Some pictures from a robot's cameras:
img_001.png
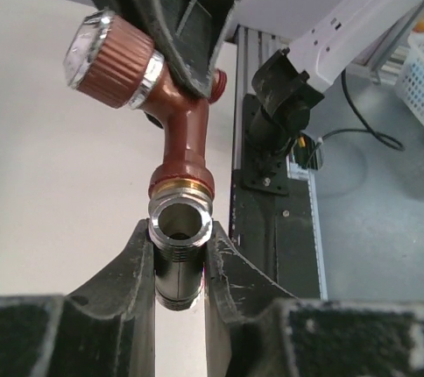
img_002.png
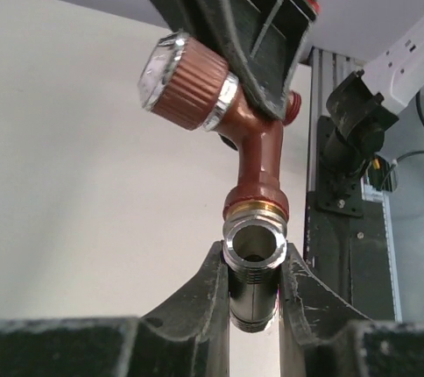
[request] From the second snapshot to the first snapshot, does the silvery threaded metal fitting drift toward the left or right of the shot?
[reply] Left.
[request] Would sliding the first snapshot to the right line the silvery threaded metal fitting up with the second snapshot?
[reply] Yes.
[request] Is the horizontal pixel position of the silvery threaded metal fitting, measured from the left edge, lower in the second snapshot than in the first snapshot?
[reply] No.
